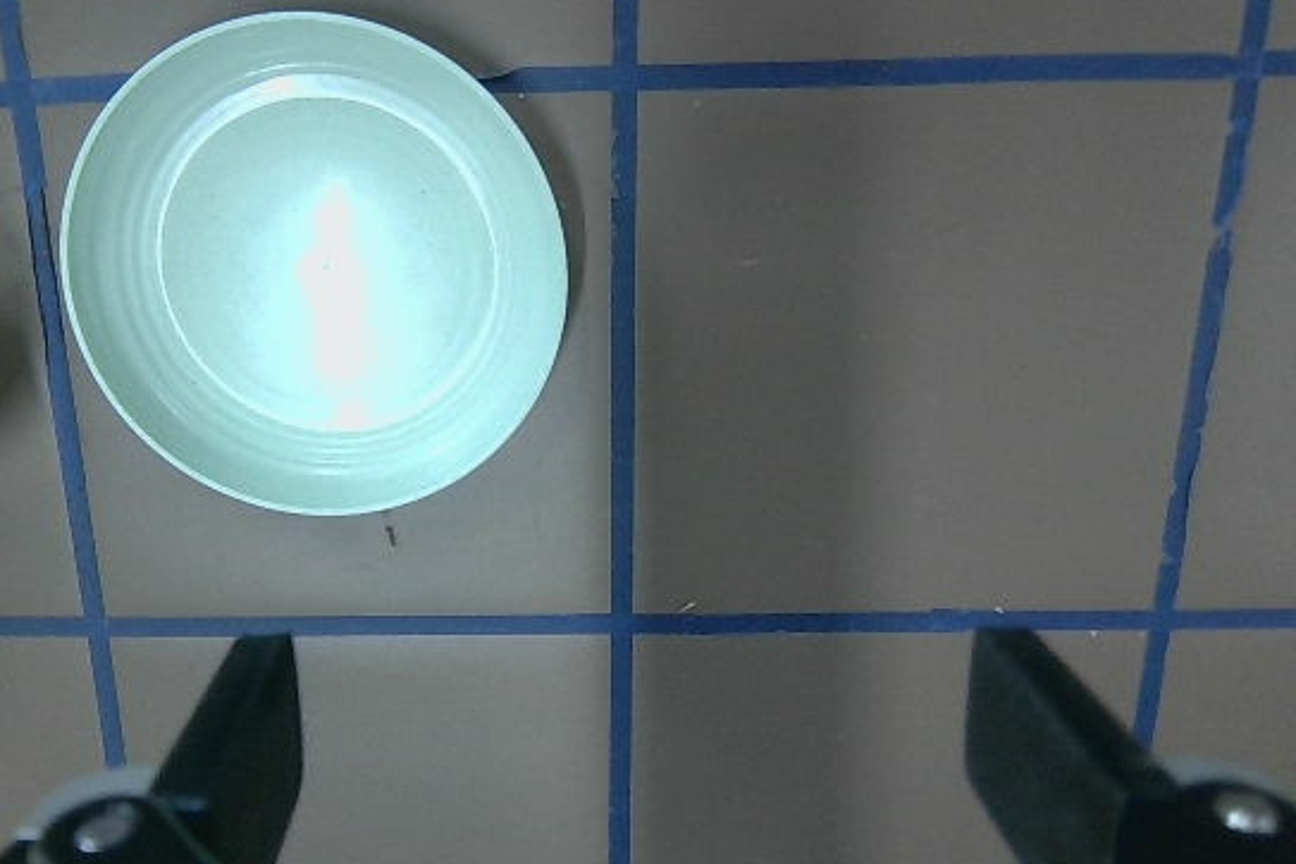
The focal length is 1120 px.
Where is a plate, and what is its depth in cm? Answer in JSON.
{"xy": [318, 275], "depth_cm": 45.1}
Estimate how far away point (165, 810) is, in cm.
10.7
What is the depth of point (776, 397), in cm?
46.8
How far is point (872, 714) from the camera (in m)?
0.51
